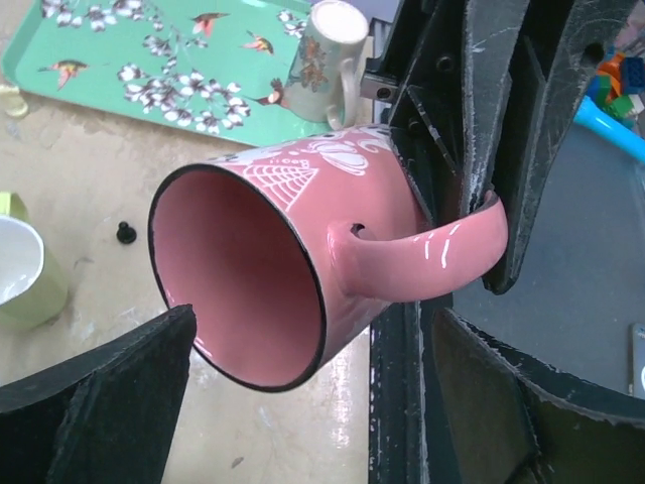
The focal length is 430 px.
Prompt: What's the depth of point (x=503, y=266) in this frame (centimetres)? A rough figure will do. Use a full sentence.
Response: The estimated depth of point (x=503, y=266) from the camera is 14 centimetres.

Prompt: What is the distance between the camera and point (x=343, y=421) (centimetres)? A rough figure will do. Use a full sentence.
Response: The camera is separated from point (x=343, y=421) by 48 centimetres.

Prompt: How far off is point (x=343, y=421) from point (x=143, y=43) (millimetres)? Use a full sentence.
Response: Measured in 3D, the distance from point (x=143, y=43) to point (x=343, y=421) is 568 millimetres.

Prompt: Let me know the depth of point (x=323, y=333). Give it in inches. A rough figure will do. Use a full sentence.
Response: Relative to the camera, point (x=323, y=333) sits at a depth of 5 inches.

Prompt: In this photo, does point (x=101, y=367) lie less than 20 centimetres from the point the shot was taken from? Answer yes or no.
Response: Yes.

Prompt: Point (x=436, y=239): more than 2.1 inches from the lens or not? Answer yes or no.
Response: Yes.

